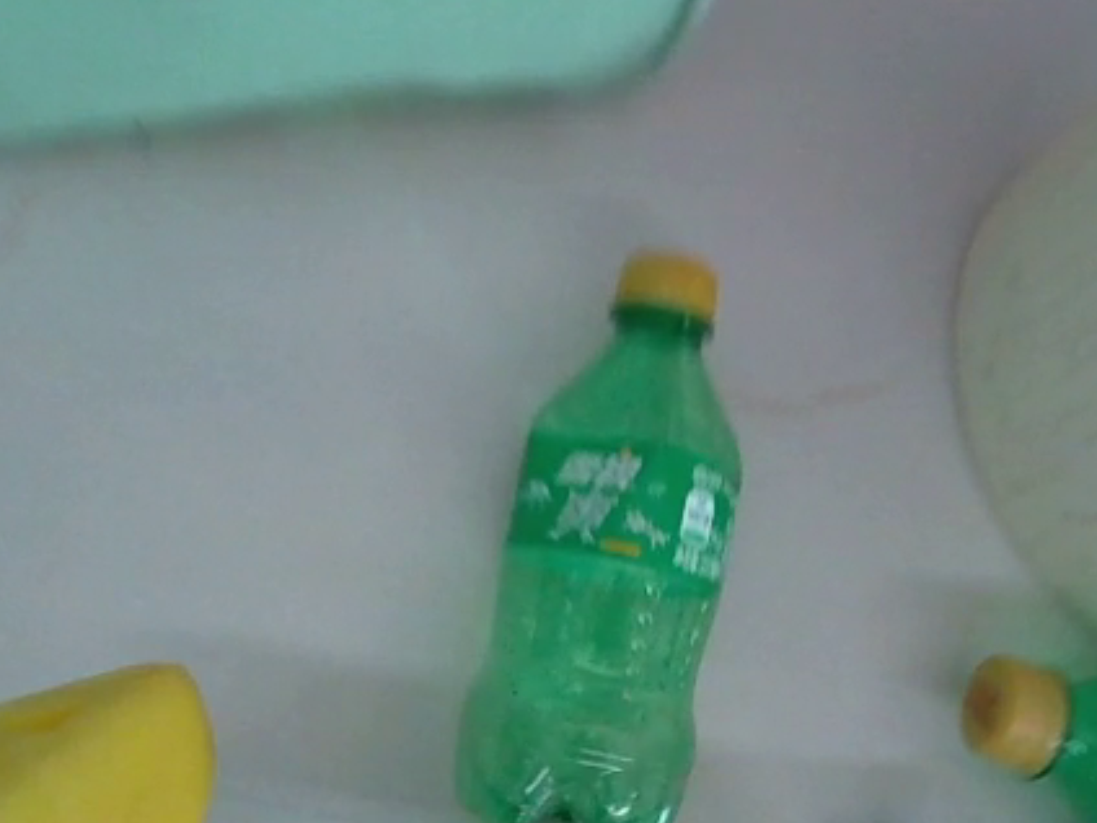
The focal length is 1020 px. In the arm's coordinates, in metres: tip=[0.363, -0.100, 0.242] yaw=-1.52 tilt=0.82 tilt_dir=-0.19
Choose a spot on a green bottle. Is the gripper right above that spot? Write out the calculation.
Green bottle: pixel (1041, 725)
Spot straight below the gripper: (498, 709)
Error right in the image ≈ 0.150 m
Error up in the image ≈ -0.007 m
Image right, in the arm's axes = (cos(yaw), sin(yaw)) = (cos(-1.52), sin(-1.52)) = (0.051, -0.999)
Image up, in the arm's axes = (-sin(yaw), cos(yaw)) = (0.999, 0.051)
Move = error right * image right + error up * image up = 0.150 * (0.051, -0.999) + (-0.007) * (0.999, 0.051) = (0.001, -0.150) m
New position = tip + move = (0.363, -0.100) + (0.001, -0.150) = (0.364, -0.250) m
Distance to move = sqrt(0.001^2 + (-0.150)^2) = 0.150 m
Lined up (within 0.02 m)? 0.150 >= 0.02, so no
